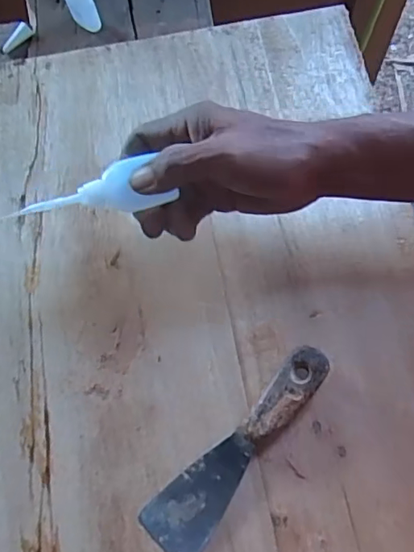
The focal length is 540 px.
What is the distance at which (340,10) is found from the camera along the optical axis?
1.585 feet

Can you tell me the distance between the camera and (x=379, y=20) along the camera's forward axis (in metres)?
1.09

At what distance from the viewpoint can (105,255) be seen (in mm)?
428

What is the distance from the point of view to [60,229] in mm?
435

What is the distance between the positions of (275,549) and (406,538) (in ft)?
0.28

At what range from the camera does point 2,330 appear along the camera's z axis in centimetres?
41.4

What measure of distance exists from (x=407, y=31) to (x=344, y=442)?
4.931ft

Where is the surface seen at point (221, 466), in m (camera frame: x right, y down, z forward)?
(0.010, 0.130, 0.378)

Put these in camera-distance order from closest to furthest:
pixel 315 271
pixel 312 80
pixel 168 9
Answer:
1. pixel 315 271
2. pixel 312 80
3. pixel 168 9

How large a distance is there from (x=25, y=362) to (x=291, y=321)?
0.20m

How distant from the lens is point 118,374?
1.318ft

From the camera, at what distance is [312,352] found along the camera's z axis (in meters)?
0.38

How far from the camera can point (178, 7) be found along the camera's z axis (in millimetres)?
533

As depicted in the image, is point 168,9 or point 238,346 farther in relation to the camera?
point 168,9

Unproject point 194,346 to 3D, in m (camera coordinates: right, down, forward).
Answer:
(-0.009, 0.053, 0.407)

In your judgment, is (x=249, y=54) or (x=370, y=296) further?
(x=249, y=54)

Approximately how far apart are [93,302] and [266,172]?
176 mm

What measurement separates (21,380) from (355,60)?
15.31 inches

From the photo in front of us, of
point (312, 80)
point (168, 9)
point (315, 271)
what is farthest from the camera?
point (168, 9)

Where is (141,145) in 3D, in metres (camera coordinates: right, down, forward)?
(-0.045, -0.090, 0.364)

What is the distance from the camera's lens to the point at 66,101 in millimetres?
468

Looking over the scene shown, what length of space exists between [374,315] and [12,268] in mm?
283

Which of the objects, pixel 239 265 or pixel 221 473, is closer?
pixel 221 473
